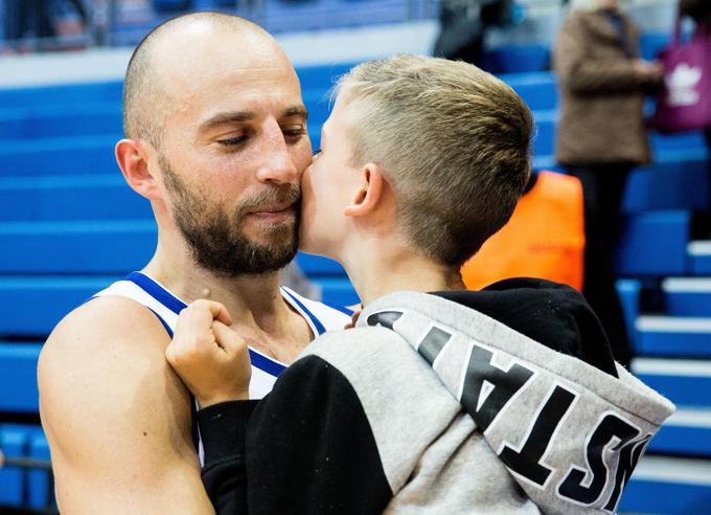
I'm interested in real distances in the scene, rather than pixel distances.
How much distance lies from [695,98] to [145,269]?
9.78 feet

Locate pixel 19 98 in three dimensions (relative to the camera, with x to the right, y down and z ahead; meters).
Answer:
(-2.66, -1.25, 7.28)

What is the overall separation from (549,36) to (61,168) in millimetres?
3279

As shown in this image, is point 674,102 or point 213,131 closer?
point 213,131

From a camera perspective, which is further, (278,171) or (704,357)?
(704,357)

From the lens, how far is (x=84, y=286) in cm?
458

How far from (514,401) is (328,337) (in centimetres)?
24

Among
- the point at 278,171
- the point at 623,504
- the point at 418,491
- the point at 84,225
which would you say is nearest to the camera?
the point at 418,491

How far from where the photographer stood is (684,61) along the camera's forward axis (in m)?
3.81

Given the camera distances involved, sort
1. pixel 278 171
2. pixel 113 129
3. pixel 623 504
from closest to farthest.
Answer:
pixel 278 171, pixel 623 504, pixel 113 129

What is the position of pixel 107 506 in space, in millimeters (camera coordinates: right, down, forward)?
(-311, 311, 1152)

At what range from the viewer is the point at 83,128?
6.42 meters

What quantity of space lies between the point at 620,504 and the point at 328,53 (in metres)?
4.08

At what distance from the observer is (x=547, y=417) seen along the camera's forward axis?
111cm

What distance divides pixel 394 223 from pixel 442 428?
1.10 feet

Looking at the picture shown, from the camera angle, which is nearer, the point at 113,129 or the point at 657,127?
the point at 657,127

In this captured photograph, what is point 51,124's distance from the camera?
6539mm

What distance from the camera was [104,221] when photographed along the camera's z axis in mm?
5398

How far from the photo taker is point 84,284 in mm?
4609

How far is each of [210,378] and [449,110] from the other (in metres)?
0.48

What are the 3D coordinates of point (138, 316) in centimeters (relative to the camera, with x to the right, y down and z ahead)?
(-31, 8, 131)

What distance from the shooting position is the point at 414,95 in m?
1.27

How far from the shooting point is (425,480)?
1.07 metres
